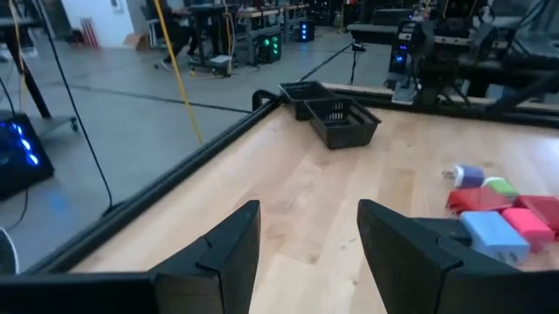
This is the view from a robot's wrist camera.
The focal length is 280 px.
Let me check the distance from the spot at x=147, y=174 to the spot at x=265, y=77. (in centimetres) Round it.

258cm.

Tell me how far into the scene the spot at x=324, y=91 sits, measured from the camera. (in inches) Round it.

28in.

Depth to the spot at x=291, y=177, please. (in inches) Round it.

19in.

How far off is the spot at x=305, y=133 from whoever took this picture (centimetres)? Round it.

61cm.

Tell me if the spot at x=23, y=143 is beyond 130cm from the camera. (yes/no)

Yes.

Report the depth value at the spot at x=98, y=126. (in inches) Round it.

109in.

